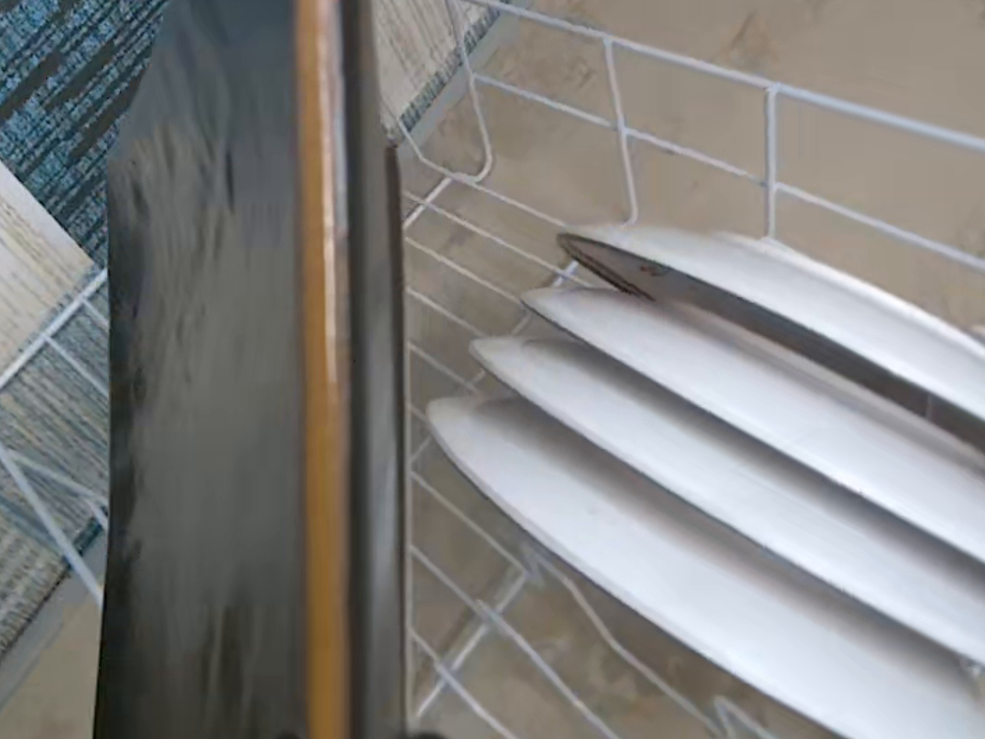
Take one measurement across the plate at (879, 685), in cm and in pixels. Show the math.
Real size ≈ 2.8 cm
Opposite edges: (699, 651), (758, 551)
Size in pixels = √((758 - 699)² + (651 - 551)²) = 116 px
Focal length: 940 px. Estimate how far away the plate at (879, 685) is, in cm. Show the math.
Depth = focal length · real size / size in pixels = 940 · 2.8 / 116 = 22.7 cm
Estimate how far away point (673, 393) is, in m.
0.25
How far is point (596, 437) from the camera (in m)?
0.25
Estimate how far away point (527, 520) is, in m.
0.24
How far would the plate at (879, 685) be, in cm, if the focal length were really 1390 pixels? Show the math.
Depth = focal length · real size / size in pixels = 1390 · 2.8 / 116 = 33.6 cm
